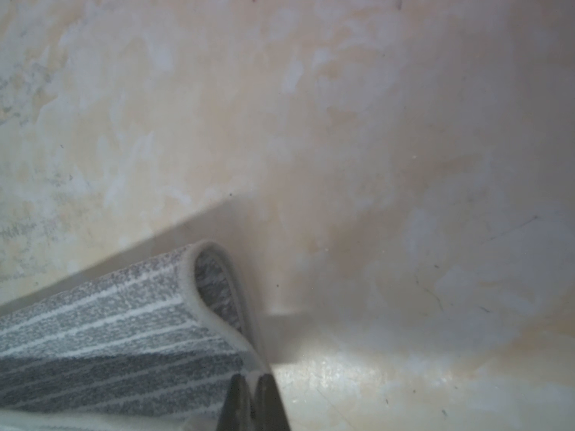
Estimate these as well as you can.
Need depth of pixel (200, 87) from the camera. 12.5 cm
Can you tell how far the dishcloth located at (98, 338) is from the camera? 14.4 cm
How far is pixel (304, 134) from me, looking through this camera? 11.6 cm
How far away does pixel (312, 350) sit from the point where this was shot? 12.2 cm
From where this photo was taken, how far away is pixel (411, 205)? 10.9 cm
